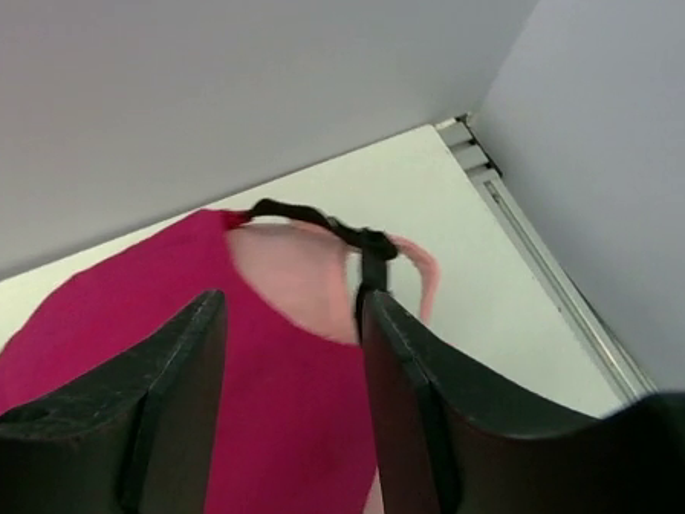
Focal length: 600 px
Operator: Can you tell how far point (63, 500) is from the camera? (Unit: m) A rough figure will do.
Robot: Its depth is about 0.05 m.
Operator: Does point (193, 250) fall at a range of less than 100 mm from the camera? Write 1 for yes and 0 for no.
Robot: 0
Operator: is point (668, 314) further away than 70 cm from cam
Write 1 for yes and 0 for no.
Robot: 0
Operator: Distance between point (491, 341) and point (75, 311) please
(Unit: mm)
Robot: Around 364 mm.
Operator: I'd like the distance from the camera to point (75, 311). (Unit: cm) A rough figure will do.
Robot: Depth: 21 cm.
